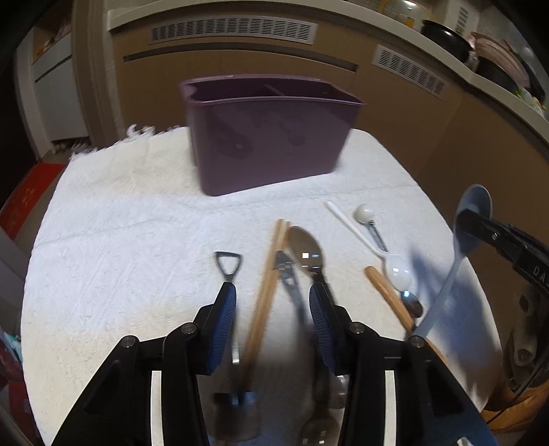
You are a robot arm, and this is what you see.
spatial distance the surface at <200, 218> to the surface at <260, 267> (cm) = 8
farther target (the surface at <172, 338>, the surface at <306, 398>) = surface at <306, 398>
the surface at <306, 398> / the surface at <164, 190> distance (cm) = 24
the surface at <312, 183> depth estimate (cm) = 25
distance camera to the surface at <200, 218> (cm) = 20
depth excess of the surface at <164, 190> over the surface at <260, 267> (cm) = 3
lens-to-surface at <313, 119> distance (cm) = 18
